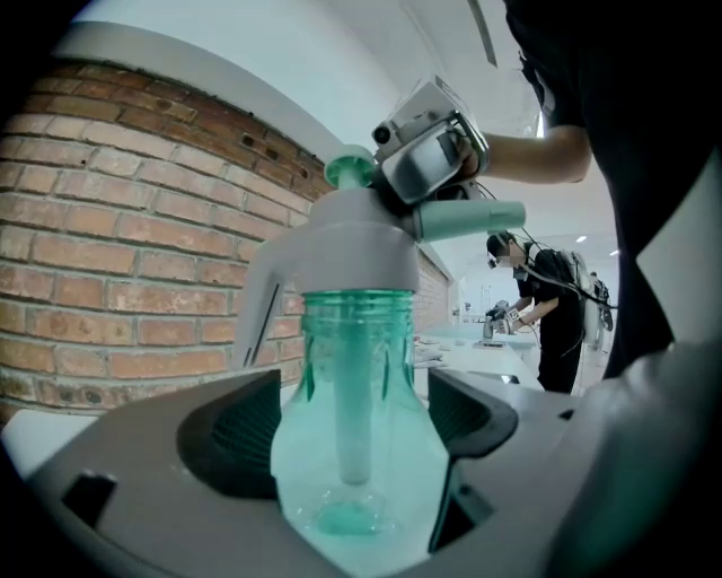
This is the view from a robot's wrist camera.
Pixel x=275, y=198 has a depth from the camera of 39 cm.
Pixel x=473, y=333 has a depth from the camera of 114 cm.
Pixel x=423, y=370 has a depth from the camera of 50 cm.
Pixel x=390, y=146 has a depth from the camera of 14 cm.
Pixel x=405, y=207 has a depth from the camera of 8 cm.
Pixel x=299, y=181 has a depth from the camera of 45 cm.
